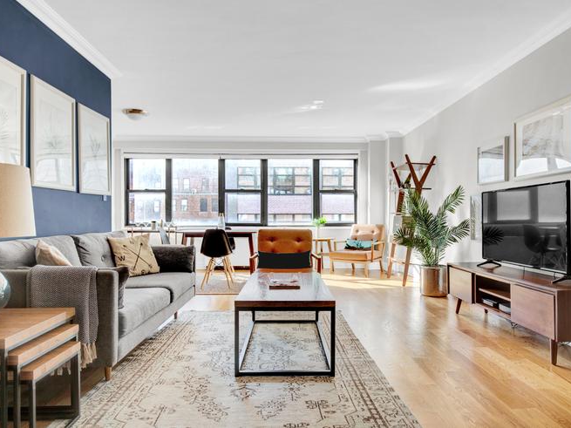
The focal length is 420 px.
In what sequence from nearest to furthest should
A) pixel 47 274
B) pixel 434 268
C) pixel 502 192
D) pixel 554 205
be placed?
1. pixel 47 274
2. pixel 554 205
3. pixel 502 192
4. pixel 434 268

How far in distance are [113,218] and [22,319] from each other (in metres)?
6.30

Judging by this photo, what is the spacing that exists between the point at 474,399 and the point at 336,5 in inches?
105

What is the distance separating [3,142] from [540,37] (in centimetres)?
405

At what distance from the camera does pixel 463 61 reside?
4.04 meters

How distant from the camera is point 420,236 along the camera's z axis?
5.45 meters

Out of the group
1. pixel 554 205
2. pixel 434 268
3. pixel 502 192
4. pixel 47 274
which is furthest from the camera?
pixel 434 268

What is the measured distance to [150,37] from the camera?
351cm

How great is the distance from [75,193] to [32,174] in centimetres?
69

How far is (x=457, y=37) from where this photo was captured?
347 cm

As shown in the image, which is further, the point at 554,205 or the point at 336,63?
the point at 336,63

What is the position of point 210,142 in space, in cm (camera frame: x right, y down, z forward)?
(-140, -134, 789)

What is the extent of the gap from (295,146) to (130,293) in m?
5.39

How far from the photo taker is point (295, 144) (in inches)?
312

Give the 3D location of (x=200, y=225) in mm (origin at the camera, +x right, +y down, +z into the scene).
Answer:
(-1597, 214, 7958)

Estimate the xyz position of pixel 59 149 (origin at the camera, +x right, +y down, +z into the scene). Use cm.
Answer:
(-178, -51, 333)

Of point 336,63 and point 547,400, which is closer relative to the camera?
point 547,400

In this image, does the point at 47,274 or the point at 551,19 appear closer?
the point at 47,274

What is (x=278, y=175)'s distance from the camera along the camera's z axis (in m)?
8.04

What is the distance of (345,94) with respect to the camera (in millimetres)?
5133

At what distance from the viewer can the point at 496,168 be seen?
418 cm

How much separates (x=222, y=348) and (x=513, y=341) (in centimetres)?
228

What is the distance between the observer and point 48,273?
222 cm
